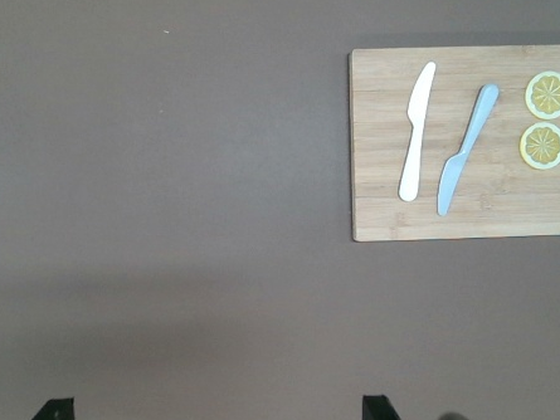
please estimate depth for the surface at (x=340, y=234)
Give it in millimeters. 629 mm or so.
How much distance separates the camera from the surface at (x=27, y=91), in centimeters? 59.2 cm, roughly.
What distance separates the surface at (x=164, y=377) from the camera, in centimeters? The camera is 61.2 cm from the surface at (x=164, y=377).
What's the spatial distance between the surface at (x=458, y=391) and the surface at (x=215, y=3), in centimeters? About 59.0 cm.
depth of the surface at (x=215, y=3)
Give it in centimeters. 61.0 cm, roughly.
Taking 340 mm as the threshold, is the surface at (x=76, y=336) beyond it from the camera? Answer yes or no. yes
